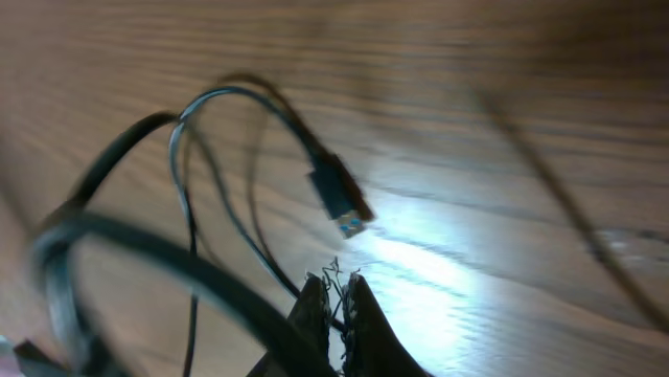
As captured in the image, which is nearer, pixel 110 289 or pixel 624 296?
pixel 624 296

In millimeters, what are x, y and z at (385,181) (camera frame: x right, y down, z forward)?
(26, -2, 166)

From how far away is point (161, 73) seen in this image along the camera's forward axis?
220 mm

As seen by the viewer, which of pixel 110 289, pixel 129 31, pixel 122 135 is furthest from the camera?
pixel 110 289

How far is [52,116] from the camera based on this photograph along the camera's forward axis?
0.306 metres

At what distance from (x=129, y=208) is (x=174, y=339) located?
13.4 centimetres

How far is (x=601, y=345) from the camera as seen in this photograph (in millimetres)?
140

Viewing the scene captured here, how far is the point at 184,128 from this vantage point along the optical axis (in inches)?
8.85

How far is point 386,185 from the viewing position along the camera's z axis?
0.166 m

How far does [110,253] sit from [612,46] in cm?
40.0

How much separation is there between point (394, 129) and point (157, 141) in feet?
0.581

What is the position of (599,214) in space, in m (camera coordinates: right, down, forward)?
(0.101, 0.010, 0.126)

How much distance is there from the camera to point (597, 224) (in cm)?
12.8

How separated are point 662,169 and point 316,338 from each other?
0.130 meters

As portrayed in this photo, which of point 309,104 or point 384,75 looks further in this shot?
point 309,104

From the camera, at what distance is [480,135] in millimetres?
139

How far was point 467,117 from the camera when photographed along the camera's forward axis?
0.139m

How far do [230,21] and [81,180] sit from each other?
242 mm

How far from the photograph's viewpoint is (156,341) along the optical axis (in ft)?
1.127

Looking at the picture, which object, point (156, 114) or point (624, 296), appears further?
point (156, 114)

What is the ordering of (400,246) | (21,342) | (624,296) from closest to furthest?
1. (624,296)
2. (400,246)
3. (21,342)

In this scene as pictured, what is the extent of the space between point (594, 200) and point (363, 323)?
0.111 metres

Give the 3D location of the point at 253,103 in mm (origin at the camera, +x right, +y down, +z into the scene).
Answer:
(-44, -47, 191)
